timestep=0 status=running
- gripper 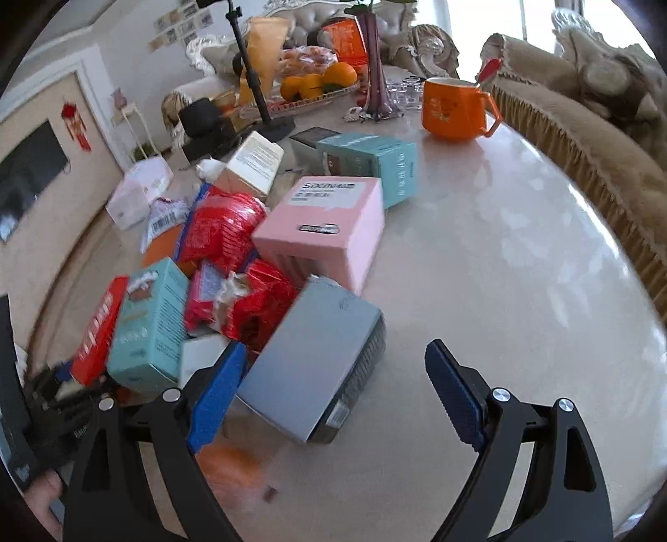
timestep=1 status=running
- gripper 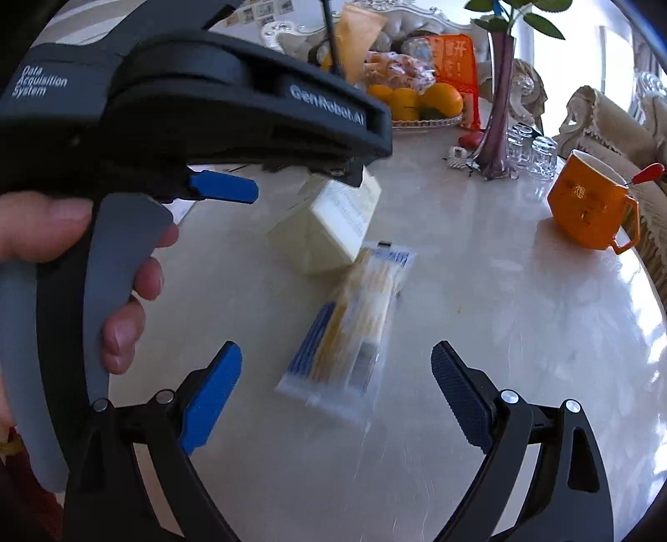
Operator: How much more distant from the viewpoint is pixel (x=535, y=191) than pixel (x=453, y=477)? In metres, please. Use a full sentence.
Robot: Along the optical axis, pixel (x=535, y=191) is offset behind pixel (x=453, y=477) by 0.158 m.
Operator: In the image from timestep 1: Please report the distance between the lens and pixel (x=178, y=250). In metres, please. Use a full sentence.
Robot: The distance between the lens and pixel (x=178, y=250) is 0.243 m.
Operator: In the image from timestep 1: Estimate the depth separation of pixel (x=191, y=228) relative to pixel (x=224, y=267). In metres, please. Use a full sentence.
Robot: How much farther pixel (x=191, y=228) is than pixel (x=224, y=267) from the camera: 0.059 m.
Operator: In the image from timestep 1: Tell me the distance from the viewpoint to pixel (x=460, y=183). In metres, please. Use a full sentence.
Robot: The distance from the camera to pixel (x=460, y=183) comes out to 0.265 m.
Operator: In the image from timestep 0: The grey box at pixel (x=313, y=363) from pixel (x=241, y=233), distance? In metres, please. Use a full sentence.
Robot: From the grey box at pixel (x=313, y=363) to pixel (x=241, y=233) it is 0.115 m.
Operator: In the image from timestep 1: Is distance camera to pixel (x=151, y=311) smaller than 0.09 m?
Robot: no
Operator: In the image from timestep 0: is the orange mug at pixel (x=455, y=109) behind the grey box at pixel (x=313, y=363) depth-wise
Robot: yes
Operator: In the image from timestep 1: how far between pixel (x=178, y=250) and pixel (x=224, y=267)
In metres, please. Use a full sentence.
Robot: The distance separating pixel (x=178, y=250) and pixel (x=224, y=267) is roughly 0.085 m.
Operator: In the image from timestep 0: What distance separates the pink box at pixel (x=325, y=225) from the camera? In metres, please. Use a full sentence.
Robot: The pink box at pixel (x=325, y=225) sits 0.141 m from the camera.
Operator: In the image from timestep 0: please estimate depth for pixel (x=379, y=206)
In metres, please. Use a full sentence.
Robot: Pixel (x=379, y=206) sits 0.177 m from the camera.
